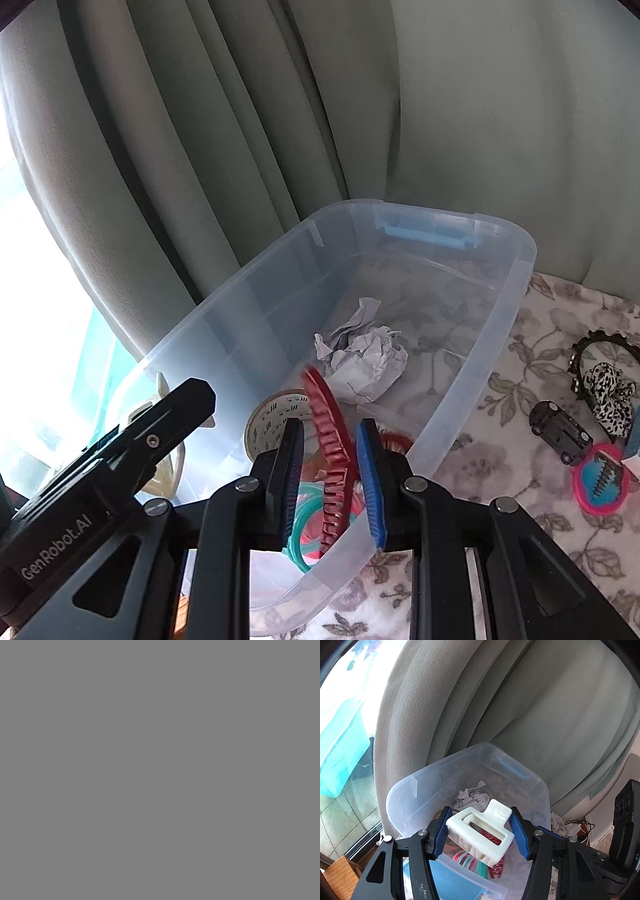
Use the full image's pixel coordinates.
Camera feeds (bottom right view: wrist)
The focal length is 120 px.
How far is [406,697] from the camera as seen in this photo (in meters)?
0.102

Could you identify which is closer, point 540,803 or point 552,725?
point 540,803

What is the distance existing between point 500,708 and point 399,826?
1.410 ft

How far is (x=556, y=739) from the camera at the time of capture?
0.357 m

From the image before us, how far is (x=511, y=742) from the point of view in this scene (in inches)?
17.10

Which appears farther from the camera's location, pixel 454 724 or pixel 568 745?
pixel 568 745

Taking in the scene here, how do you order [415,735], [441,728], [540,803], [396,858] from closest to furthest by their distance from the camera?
[396,858] → [415,735] → [441,728] → [540,803]

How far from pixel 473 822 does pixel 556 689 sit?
17.19 inches

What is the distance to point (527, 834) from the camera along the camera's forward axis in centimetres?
7.6

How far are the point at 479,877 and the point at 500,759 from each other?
0.289 m

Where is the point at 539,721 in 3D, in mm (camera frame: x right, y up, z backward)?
(200, 185, -344)

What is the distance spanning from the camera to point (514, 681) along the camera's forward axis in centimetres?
30.8

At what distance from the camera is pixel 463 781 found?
305 mm

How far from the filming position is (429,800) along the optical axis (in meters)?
0.187

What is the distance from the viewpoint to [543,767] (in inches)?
17.41

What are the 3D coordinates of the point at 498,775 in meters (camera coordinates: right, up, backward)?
(0.054, 0.008, -0.345)

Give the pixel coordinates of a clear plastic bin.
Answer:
(400,792)

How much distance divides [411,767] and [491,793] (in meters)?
0.254
